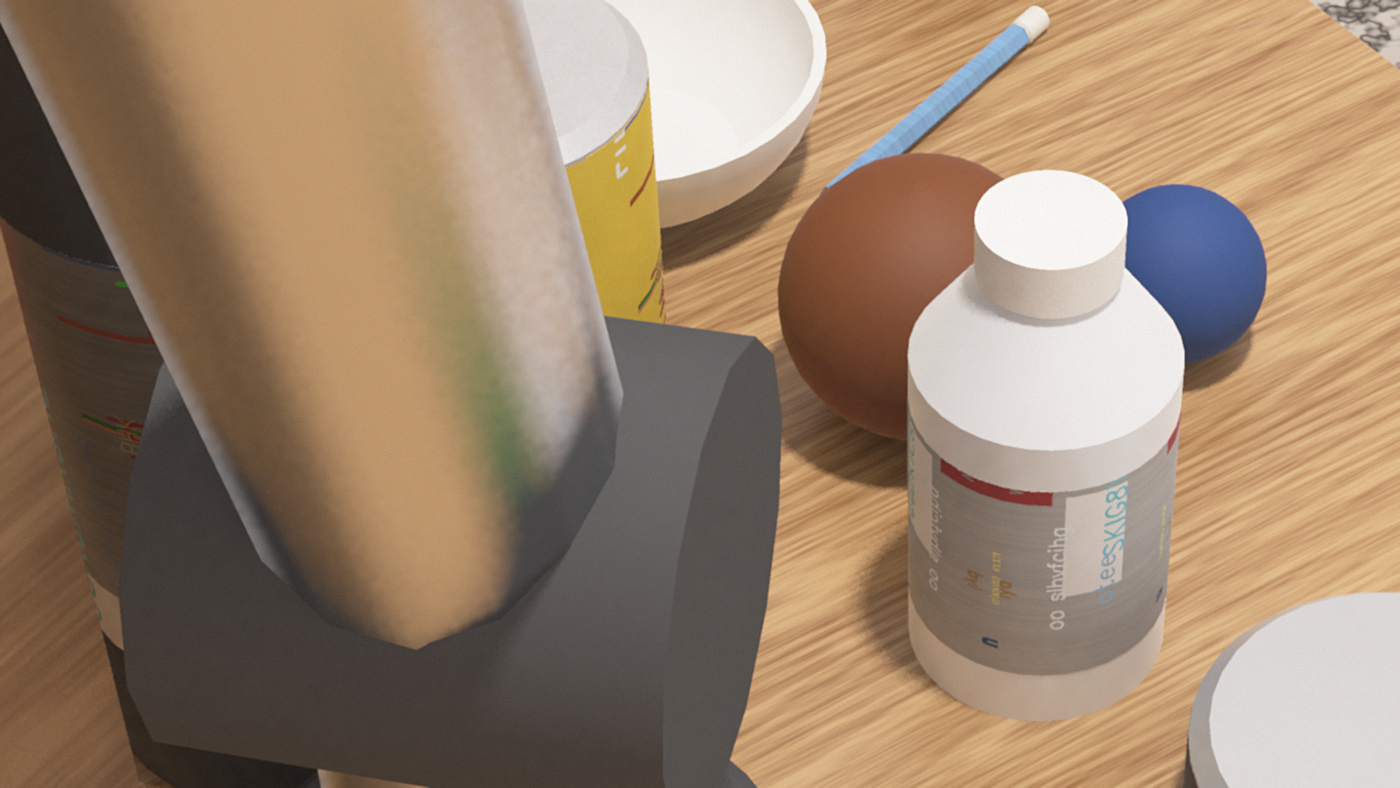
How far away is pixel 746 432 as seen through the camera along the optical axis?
569 mm

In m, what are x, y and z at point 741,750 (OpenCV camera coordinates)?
(0.009, 0.077, 0.719)

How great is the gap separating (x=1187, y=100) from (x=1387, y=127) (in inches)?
2.04

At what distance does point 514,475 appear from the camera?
50.5 cm

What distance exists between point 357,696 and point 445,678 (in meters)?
0.017

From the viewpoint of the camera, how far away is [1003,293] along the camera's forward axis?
0.657 metres

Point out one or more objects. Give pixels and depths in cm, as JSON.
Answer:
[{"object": "pencil", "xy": [955, 89], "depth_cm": 86.9}, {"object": "ball", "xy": [1196, 264], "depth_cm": 77.0}]

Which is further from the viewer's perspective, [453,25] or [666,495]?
[666,495]

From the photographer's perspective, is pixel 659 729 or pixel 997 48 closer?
pixel 659 729

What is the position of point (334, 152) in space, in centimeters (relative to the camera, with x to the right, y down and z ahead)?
(-4.6, -3.1, 42.1)

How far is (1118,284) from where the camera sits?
661mm

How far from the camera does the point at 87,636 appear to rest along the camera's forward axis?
1.940ft

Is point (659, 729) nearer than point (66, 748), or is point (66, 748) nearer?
point (659, 729)

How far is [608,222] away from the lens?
718 mm

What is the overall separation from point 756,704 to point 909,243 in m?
0.108

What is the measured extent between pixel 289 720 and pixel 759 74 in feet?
1.151

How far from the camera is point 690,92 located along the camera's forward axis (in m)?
0.876

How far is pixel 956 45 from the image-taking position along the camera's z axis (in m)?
0.893
